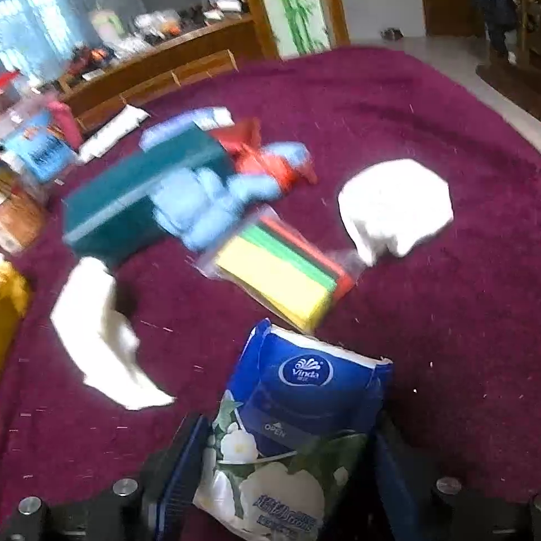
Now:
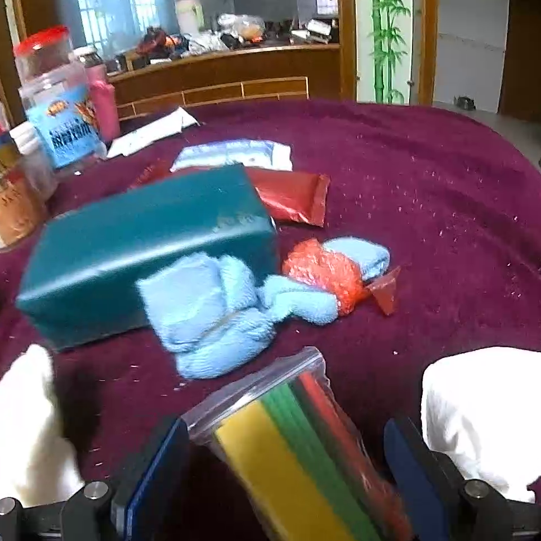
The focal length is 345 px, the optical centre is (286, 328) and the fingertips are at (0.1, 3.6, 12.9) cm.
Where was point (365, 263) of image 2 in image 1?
[290, 156]
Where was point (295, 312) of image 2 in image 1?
[251, 194]
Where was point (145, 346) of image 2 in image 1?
[160, 249]
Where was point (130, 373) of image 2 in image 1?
[152, 267]
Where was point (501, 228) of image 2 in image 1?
[397, 116]
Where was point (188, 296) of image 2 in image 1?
[183, 193]
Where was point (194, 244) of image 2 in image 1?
[178, 169]
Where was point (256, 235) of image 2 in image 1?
[214, 154]
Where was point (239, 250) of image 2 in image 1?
[207, 163]
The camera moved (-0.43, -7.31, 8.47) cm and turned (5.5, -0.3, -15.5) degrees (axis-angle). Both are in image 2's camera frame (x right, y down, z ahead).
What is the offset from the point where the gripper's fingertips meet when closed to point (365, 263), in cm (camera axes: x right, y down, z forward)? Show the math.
Match in image 1: (290, 156)
Lens distortion: too large to triangulate
Depth ≈ 17.6 cm
Right of the camera ≈ 4.2 cm
Down from the camera ≈ -3.5 cm
From the fingertips = (right, down, depth) - fingertips = (4.2, -3.5, 17.6) - (0.1, 3.6, 12.9) = (4.1, -7.1, 4.7) cm
Would closing now pinch that exact spot? no
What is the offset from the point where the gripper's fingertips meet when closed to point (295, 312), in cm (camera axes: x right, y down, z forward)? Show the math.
Match in image 1: (251, 194)
Lens distortion: too large to triangulate
Depth ≈ 17.0 cm
Right of the camera = (x - centre x) · depth / focal length = (295 - 286) · 17.0 / 345 = 0.4 cm
Down from the camera = (y - centre y) · depth / focal length = (312 - 328) · 17.0 / 345 = -0.8 cm
From the fingertips = (right, down, depth) - fingertips = (0.4, -0.8, 17.0) - (0.1, 3.6, 12.9) = (0.3, -4.4, 4.1) cm
Would closing now pinch that exact spot? no
